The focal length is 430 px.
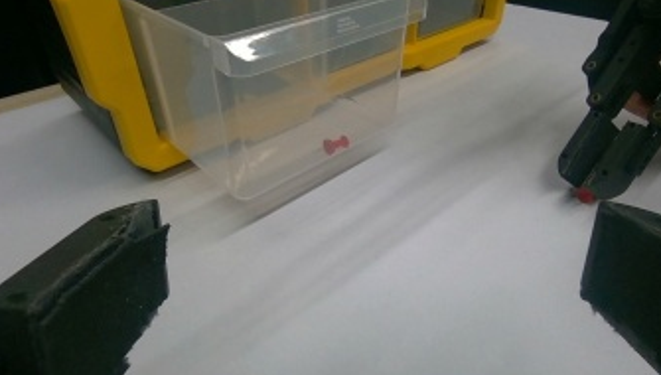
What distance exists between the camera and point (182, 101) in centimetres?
20.8

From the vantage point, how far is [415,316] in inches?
7.24

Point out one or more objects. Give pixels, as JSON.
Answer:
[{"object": "clear bin", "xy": [283, 79]}]

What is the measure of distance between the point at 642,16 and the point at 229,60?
0.226 m

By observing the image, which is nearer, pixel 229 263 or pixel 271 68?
pixel 271 68

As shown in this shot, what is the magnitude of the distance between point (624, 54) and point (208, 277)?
0.252 metres

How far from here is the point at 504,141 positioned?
0.972ft

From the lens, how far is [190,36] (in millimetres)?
170

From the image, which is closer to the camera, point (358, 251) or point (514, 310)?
point (514, 310)

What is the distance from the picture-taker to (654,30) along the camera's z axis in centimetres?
22.8

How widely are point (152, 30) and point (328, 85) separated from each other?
8.5cm

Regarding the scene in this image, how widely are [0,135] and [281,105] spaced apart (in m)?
0.246

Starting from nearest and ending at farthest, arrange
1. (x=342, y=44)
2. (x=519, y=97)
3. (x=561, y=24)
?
(x=342, y=44) < (x=519, y=97) < (x=561, y=24)

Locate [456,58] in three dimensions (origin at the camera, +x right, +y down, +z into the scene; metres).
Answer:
(0.124, -0.127, 0.417)

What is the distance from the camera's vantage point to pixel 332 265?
20.9 cm

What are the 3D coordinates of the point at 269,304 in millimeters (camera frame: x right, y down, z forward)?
(-27, 52, 190)

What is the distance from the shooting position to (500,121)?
31.8cm

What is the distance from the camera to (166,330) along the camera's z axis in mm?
181
